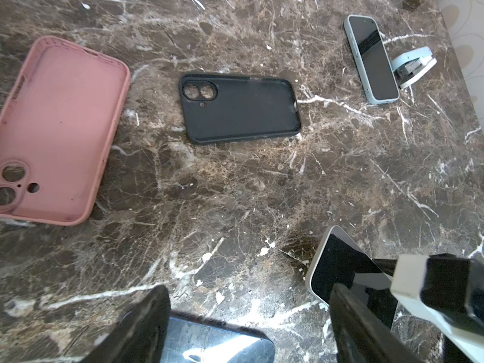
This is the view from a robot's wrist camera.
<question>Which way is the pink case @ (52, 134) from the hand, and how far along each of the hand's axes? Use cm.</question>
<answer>left 16.5 cm, up 4.3 cm, forward 11.3 cm</answer>
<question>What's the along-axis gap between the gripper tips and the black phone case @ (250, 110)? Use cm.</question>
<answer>19.9 cm</answer>
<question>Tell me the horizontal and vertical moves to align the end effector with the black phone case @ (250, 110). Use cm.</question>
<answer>right 0.5 cm, up 4.8 cm</answer>
